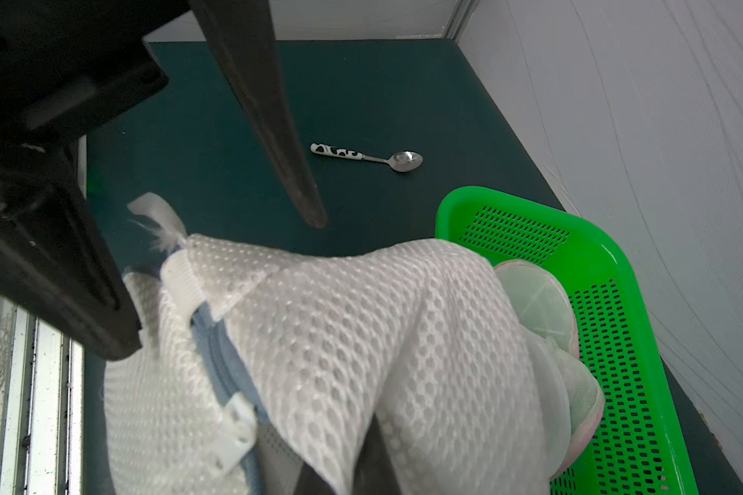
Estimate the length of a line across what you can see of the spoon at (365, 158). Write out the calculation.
True size ≈ 18.0 cm
Edge pixels: (314, 154), (421, 163)
Size in the image = √((421 − 314)² + (163 − 154)²) = 107 px
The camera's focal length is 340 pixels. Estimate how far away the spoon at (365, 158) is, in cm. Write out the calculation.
Distance = focal length × true size / size in the image = 340 × 18.0 / 107 = 57.2 cm
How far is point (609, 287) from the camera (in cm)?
44.9
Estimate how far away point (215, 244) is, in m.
0.116
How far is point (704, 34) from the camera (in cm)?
42.5
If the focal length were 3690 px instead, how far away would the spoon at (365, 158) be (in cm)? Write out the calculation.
Distance = focal length × true size / size in the image = 3690 × 18.0 / 107 = 620.7 cm
